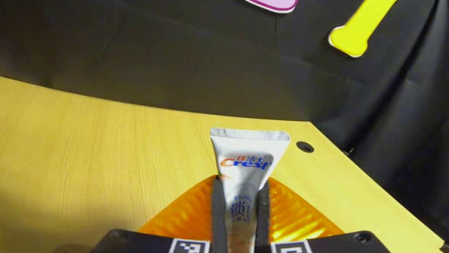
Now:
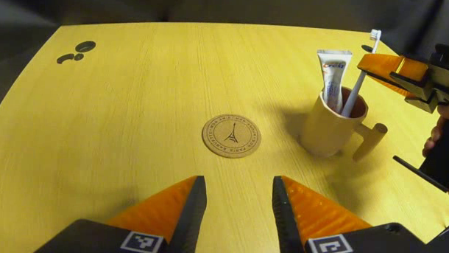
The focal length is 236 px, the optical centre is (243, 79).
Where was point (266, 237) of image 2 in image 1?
out of view
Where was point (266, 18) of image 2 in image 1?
[171, 101]
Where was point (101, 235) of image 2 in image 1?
on the gripper
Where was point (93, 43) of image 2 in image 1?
out of view
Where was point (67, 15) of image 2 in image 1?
out of view
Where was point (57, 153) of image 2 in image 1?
out of view
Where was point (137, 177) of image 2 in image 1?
out of view
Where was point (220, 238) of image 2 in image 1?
out of view
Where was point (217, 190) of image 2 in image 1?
out of view
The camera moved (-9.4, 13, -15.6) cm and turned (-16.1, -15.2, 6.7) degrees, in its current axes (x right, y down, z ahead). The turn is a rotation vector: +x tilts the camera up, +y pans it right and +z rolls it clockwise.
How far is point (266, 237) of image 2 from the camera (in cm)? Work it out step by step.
Match in image 1: out of view, so can't triangulate
Estimated depth ~ 23.5 cm
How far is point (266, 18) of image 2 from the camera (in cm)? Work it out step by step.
Match in image 1: (171, 101)
Lens distortion: too large to triangulate
Estimated depth ~ 69.6 cm
